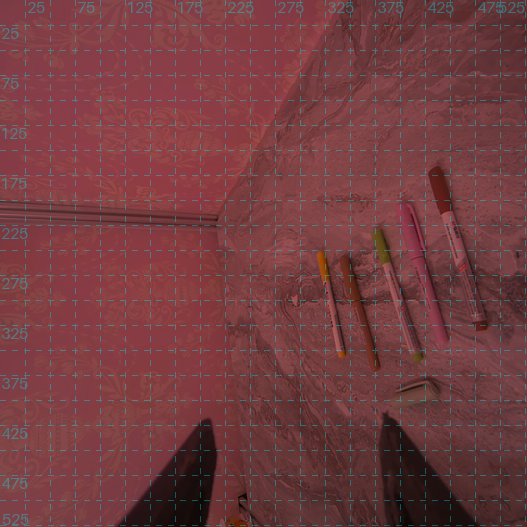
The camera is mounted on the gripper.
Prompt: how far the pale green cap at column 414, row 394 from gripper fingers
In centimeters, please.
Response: 25.2 cm

